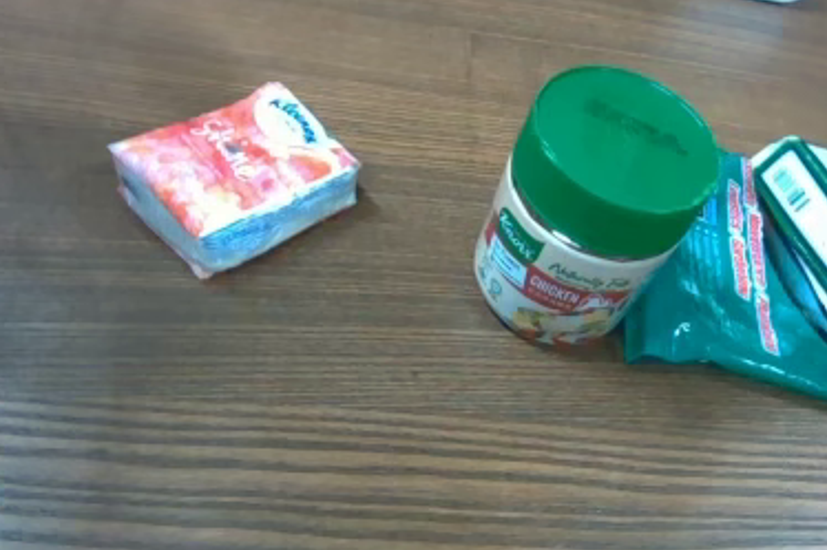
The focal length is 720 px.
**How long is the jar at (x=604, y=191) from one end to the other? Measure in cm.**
I make the jar at (x=604, y=191) about 10.1 centimetres.

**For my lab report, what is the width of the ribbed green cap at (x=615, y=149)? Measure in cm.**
That'd be about 6.1 centimetres.

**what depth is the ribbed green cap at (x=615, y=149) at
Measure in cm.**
Its depth is about 22.8 centimetres.

